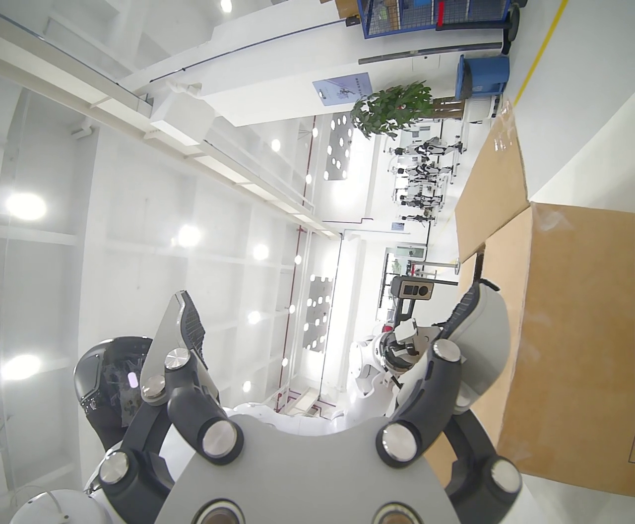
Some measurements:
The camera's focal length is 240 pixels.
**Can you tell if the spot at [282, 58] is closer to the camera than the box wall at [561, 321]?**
nope

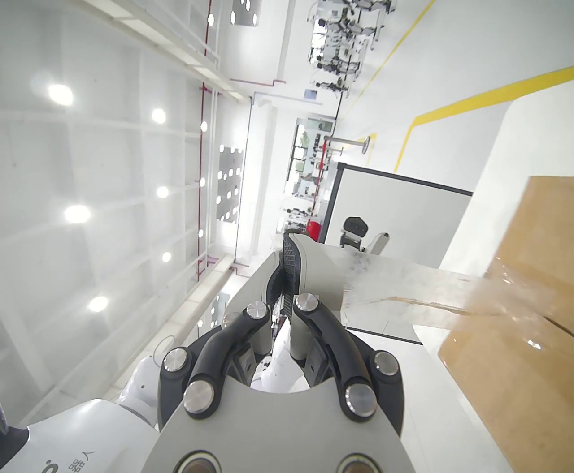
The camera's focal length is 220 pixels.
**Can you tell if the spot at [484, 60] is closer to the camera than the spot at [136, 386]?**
nope

